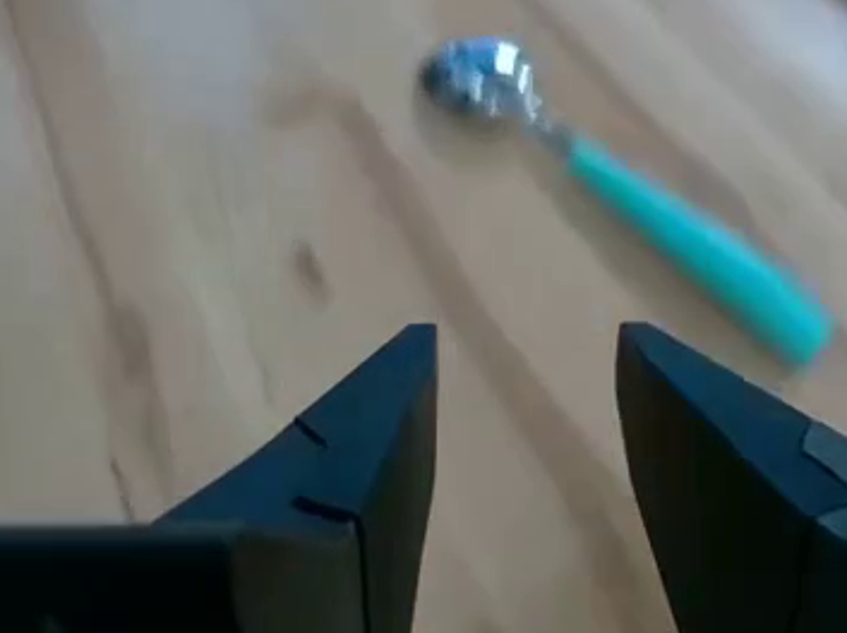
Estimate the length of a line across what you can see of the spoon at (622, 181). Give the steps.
Physical size ≈ 18.6 cm
Opposite edges: (444, 49), (829, 335)
Size in the image = √((829 - 444)² + (335 - 49)²) = 480 px
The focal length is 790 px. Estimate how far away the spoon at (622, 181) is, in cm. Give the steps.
Distance from the camera = focal length × physical size / size in the image = 790 × 18.6 / 480 = 30.6 cm
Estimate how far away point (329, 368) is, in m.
0.263
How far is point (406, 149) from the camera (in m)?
0.312
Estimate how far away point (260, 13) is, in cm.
36.2
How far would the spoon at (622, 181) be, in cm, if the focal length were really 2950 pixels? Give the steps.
Distance from the camera = focal length × physical size / size in the image = 2950 × 18.6 / 480 = 114.3 cm
